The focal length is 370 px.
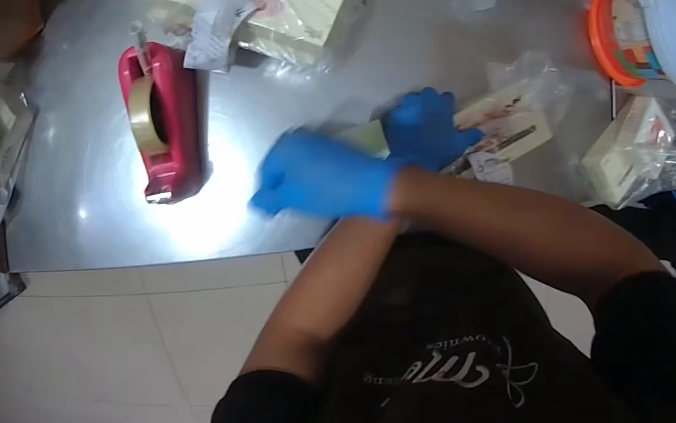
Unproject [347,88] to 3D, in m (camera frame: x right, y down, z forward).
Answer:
(0.011, -0.174, 0.505)

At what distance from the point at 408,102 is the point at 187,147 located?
30.0 centimetres

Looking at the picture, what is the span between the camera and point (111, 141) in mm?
482

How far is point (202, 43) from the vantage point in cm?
35.0

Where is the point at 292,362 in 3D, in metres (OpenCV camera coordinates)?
(-0.045, 0.139, 0.320)

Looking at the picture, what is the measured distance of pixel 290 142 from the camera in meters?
0.308

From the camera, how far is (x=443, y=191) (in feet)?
0.875

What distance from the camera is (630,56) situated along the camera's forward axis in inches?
17.95

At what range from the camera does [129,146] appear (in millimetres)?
489

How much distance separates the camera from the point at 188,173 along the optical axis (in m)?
0.465

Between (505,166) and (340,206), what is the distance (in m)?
0.307

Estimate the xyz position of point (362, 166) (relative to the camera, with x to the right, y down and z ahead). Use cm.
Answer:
(1.8, -3.4, 27.6)

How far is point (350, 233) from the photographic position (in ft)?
1.241

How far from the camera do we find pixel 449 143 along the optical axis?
0.443 metres

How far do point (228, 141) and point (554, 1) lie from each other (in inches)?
24.09
